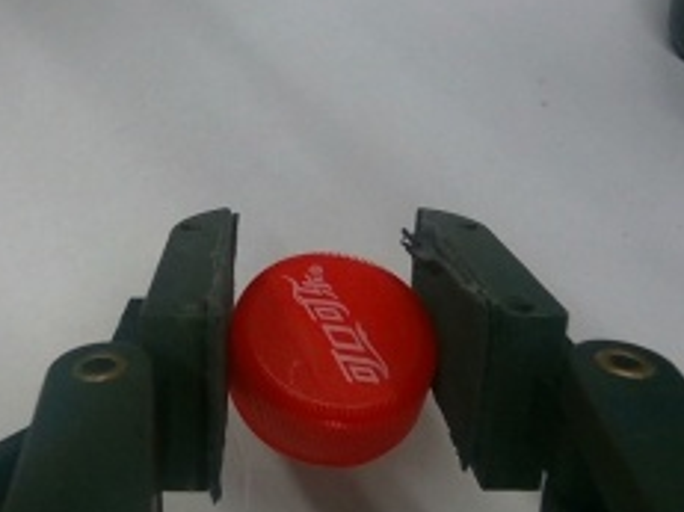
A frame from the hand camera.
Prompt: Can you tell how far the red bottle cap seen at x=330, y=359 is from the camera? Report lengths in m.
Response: About 0.074 meters

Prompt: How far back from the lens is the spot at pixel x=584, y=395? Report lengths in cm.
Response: About 6.5 centimeters

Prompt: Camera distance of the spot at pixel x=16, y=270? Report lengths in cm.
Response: About 12.6 centimeters

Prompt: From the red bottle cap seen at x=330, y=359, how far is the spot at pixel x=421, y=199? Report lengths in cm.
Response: About 6.9 centimeters

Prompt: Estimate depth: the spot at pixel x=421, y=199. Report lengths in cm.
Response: About 13.6 centimeters

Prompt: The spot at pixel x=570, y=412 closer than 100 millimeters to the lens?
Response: Yes

